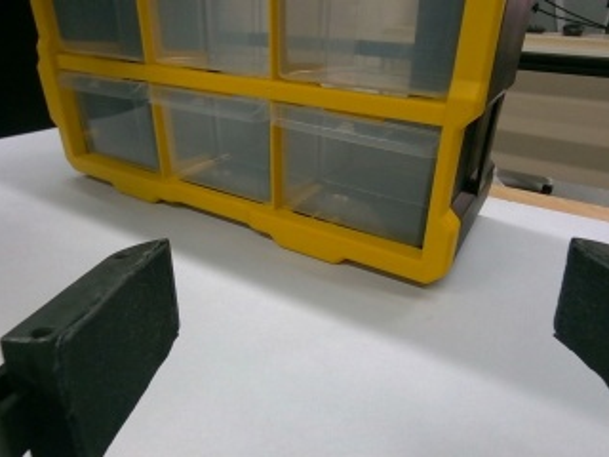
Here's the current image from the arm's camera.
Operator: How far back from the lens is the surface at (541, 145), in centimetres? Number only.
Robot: 111.3
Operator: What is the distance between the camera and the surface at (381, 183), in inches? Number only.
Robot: 10.5
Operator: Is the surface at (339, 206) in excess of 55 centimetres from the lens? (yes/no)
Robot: No.
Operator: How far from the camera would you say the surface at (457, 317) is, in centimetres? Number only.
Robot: 24.3
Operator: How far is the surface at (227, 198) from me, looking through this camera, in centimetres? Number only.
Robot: 33.7
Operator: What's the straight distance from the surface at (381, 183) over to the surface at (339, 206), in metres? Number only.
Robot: 0.038
